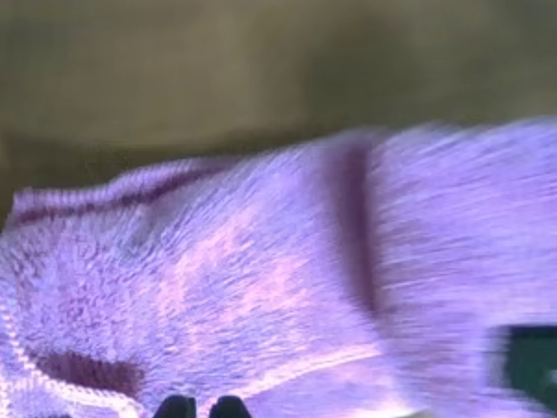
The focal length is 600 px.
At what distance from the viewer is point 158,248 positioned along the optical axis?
0.196 m

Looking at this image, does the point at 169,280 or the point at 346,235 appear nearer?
the point at 169,280

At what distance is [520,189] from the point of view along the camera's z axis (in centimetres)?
17.1

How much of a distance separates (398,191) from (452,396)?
0.189 feet

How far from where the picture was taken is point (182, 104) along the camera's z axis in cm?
22.2

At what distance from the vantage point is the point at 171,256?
0.649ft

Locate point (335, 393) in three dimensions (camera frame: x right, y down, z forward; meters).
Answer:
(0.021, 0.069, 0.230)

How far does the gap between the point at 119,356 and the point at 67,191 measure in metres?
0.058

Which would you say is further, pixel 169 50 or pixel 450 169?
pixel 169 50

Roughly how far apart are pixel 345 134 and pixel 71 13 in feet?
0.383

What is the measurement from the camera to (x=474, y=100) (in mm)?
284

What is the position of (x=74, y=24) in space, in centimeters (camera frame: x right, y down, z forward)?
(-7.3, -6.6, 20.7)

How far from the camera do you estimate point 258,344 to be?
21.3cm

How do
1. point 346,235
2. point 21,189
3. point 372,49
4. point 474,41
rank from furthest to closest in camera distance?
point 474,41
point 372,49
point 346,235
point 21,189

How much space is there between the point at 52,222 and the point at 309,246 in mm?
88

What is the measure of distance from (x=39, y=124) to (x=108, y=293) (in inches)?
2.48

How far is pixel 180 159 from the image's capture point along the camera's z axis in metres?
0.220

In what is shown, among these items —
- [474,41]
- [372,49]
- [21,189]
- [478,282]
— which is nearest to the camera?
[478,282]

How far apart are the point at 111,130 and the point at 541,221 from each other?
13.8 centimetres

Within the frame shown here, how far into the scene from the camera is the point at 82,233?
7.40 inches

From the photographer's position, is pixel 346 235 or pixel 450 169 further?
pixel 346 235

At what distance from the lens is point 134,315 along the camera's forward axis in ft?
0.633

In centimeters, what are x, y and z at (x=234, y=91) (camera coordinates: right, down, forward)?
(-1.8, -4.5, 23.2)
